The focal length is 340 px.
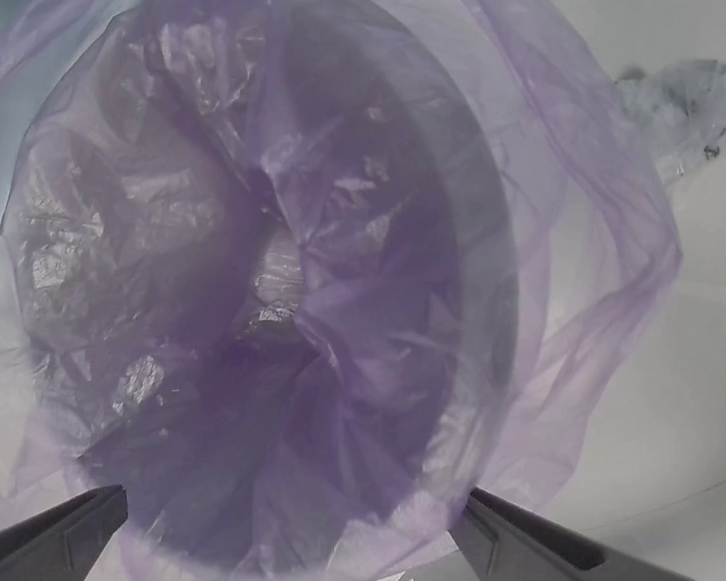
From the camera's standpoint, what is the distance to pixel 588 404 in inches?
10.41

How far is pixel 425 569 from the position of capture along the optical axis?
1.024 feet

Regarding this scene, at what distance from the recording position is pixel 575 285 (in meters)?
0.265

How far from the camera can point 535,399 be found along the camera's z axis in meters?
0.271

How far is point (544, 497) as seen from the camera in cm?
26.7

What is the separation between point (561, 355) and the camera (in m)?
0.270
